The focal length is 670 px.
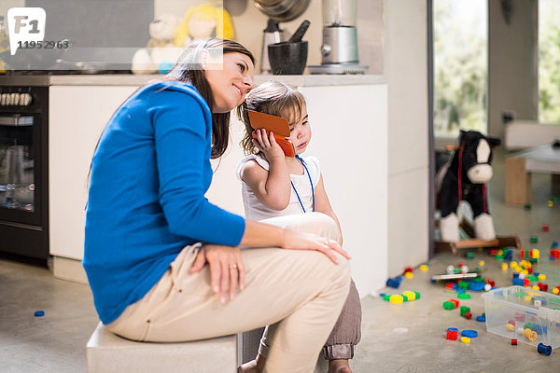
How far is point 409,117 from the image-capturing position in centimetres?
327

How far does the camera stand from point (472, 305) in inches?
110

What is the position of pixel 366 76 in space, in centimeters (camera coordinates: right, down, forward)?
(37, -47, 284)

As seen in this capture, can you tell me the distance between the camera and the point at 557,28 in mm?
7676

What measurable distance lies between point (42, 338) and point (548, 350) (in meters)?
1.78

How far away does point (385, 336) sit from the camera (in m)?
2.45

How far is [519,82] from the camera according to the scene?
308 inches

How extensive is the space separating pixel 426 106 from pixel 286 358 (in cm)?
225

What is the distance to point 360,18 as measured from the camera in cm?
303

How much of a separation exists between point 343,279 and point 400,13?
1983 mm

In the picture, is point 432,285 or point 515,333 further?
point 432,285

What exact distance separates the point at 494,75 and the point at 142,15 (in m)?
6.26

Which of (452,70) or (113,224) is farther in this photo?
(452,70)

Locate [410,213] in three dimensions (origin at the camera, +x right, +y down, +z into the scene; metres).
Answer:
(0.65, 0.13, 3.32)

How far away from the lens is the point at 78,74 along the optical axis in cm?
309

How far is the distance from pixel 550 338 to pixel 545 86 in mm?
6134

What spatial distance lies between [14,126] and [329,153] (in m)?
1.66

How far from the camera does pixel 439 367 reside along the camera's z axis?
2.15 meters

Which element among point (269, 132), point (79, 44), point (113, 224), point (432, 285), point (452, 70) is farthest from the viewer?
point (452, 70)

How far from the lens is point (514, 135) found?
7.35 meters

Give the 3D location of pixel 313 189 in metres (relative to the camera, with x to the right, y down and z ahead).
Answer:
(0.10, 0.01, 2.06)

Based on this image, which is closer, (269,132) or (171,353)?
(171,353)

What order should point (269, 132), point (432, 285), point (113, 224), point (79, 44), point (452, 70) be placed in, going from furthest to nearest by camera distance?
point (452, 70) → point (432, 285) → point (79, 44) → point (269, 132) → point (113, 224)
